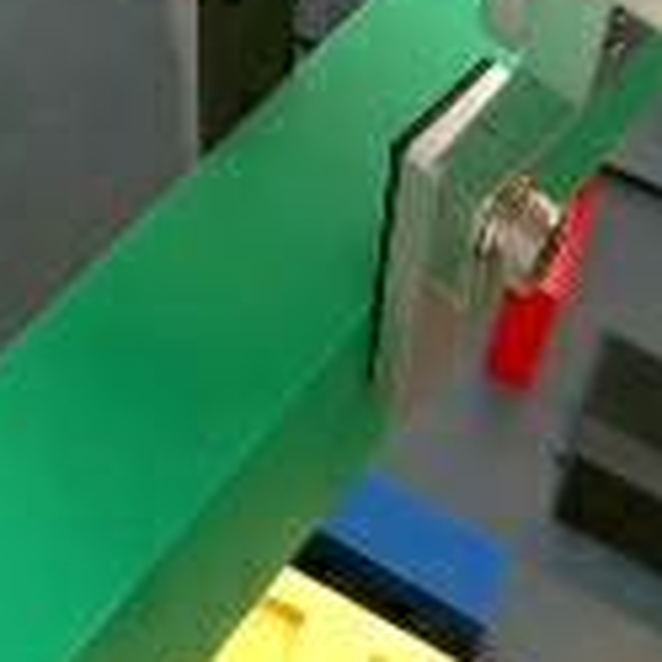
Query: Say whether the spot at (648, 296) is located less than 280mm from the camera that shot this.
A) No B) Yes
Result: A
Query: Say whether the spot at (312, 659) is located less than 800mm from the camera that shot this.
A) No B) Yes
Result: B
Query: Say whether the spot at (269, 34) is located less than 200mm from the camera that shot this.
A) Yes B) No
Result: A
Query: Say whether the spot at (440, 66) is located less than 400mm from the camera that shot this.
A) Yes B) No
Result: A
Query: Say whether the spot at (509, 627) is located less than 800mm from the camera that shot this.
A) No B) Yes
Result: B
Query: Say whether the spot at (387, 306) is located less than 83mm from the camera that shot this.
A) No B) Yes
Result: A
